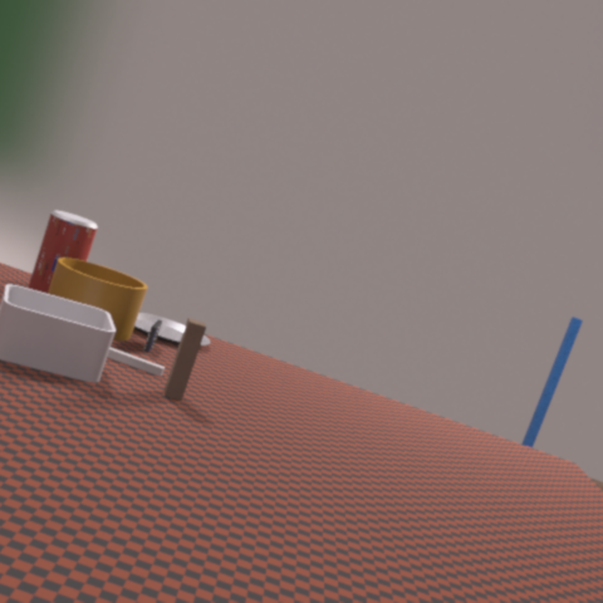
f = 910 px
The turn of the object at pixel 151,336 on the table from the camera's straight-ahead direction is 4°.
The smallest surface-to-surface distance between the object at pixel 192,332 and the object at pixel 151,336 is 6.2 in.
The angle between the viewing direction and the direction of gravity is 83°.
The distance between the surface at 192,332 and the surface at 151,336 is 7.4 in.
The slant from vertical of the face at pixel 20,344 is 0°.
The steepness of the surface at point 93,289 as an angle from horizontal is 90°.
